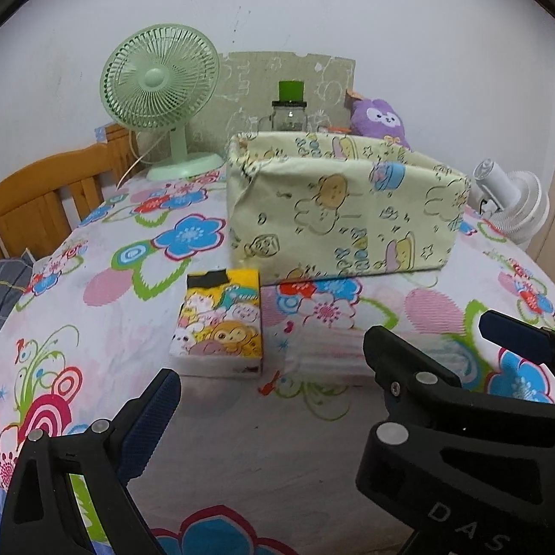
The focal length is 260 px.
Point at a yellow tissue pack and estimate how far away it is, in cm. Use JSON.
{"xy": [219, 325], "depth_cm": 14.4}
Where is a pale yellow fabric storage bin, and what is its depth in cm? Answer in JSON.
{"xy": [343, 214], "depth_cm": 16.6}
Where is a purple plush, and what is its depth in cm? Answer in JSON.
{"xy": [381, 122], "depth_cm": 47.5}
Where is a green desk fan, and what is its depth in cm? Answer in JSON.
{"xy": [161, 94], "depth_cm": 30.2}
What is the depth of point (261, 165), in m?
0.135
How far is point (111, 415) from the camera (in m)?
0.121
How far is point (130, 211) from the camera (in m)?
0.340
